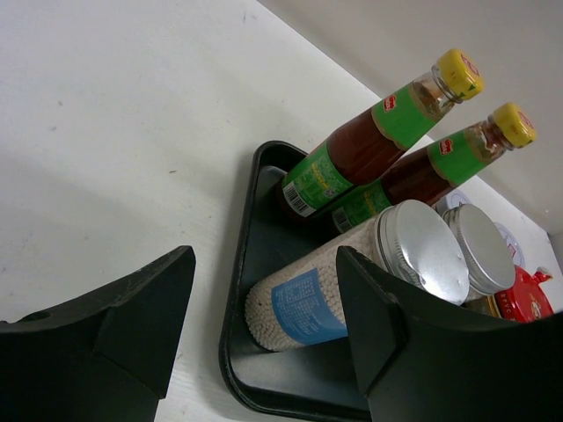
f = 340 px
Input: Please compute the straight-line distance between the surface at (x=82, y=248) and the surface at (x=358, y=91).
Output: 467 mm
Input: So how far away from us is the surface at (x=398, y=108) in this picture?
Output: 234 mm
Input: Please report the distance between the lens and the surface at (x=246, y=301).
Output: 266 mm
Input: Depth estimate for the surface at (x=358, y=91), please.
Output: 543 mm
Input: I'd like to know which is nearer the camera: the surface at (x=80, y=89) or the surface at (x=402, y=47).
Output: the surface at (x=80, y=89)
Input: Tell me which of the surface at (x=139, y=294) and the surface at (x=82, y=248) sits nearer to the lens.
Output: the surface at (x=139, y=294)
